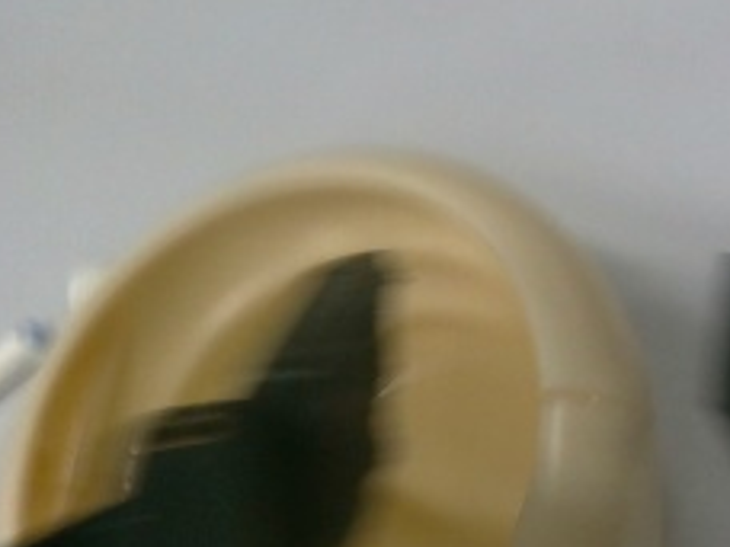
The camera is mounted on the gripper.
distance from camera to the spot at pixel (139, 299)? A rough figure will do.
~13 centimeters
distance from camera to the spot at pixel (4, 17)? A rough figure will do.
~39 centimeters
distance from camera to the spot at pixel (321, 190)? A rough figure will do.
~12 centimeters
